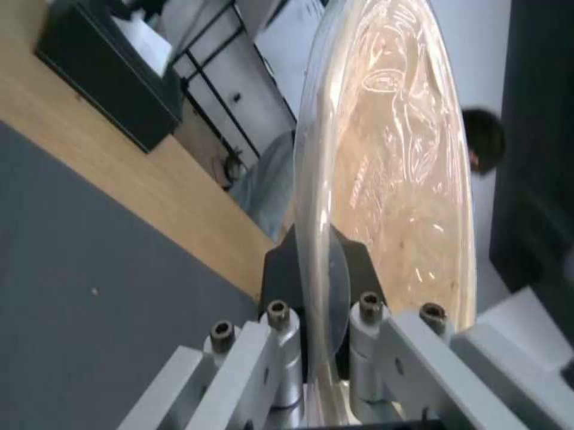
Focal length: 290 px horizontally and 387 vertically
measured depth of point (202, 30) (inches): 86
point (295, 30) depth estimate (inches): 87
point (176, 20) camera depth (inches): 88
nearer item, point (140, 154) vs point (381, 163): point (381, 163)
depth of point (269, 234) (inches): 43
